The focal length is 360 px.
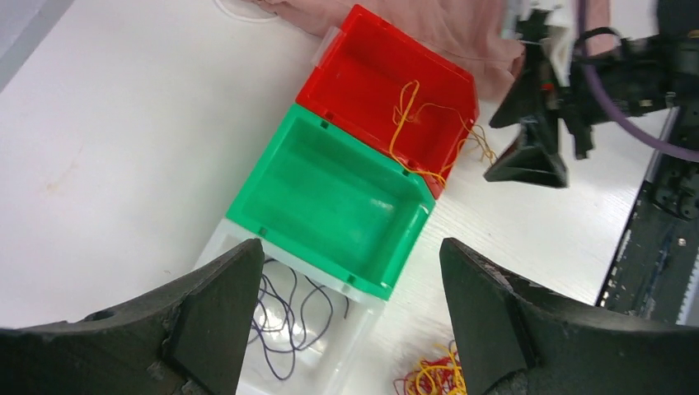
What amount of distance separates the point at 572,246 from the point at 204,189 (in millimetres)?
453

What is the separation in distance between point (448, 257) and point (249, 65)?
351mm

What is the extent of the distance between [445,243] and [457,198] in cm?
30.4

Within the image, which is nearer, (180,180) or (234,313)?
(234,313)

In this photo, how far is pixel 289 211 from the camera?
39.0cm

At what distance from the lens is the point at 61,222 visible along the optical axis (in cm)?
34.8

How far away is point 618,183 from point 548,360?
1.729ft

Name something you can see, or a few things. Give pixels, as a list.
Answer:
- dark purple cable [284, 350]

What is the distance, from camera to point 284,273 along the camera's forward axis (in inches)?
14.96

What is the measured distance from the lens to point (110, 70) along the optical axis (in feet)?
1.213

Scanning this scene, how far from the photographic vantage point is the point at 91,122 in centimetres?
36.2

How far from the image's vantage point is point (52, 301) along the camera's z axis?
34.1 centimetres

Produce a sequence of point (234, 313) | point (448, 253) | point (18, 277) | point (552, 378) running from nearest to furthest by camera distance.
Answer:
point (552, 378) → point (234, 313) → point (448, 253) → point (18, 277)

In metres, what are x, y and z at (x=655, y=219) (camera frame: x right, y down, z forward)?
(0.412, 0.028, 0.483)

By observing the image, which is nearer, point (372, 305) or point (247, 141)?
point (372, 305)

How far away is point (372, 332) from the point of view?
1.304ft

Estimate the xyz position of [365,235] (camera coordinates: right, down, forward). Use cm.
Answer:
(1.2, 4.2, 40.3)

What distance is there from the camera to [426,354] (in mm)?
407
